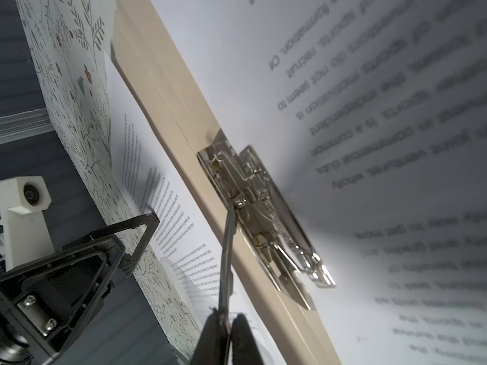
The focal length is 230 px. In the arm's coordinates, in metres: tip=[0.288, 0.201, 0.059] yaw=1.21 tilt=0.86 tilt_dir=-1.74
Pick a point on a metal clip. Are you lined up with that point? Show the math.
Metal clip: at (241, 180)
Spot straight below the gripper: (289, 266)
Offset right in the image ≈ -0.035 m
Offset up in the image ≈ 0.034 m
Image right, in the arm's axes = (cos(yaw), sin(yaw)) = (cos(1.21), sin(1.21)) = (0.353, 0.936)
Image up, in the arm's axes = (-sin(yaw), cos(yaw)) = (-0.936, 0.353)
Move = offset right × image right + offset up × image up = -0.035 × (0.353, 0.936) + 0.034 × (-0.936, 0.353) = (-0.044, -0.021) m
Goal = tip + move = (0.288, 0.201) + (-0.044, -0.021) = (0.244, 0.180) m
Length of the move = √((-0.044)² + (-0.021)²) = 0.049 m
Lined up (within 0.02 m)? 0.049 ≥ 0.02, so no
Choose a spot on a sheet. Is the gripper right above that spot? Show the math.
Sheet: at (396, 104)
Spot straight below the gripper: (289, 266)
Offset right in the image ≈ 0.019 m
Offset up in the image ≈ 0.079 m
Image right, in the arm's axes = (cos(yaw), sin(yaw)) = (cos(1.21), sin(1.21)) = (0.353, 0.936)
Image up, in the arm's axes = (-sin(yaw), cos(yaw)) = (-0.936, 0.353)
Move = offset right × image right + offset up × image up = 0.019 × (0.353, 0.936) + 0.079 × (-0.936, 0.353) = (-0.067, 0.046) m
Goal = tip + move = (0.288, 0.201) + (-0.067, 0.046) = (0.221, 0.247) m
Length of the move = √((-0.067)² + 0.046²) = 0.081 m
Lined up (within 0.02 m)? 0.081 ≥ 0.02, so no
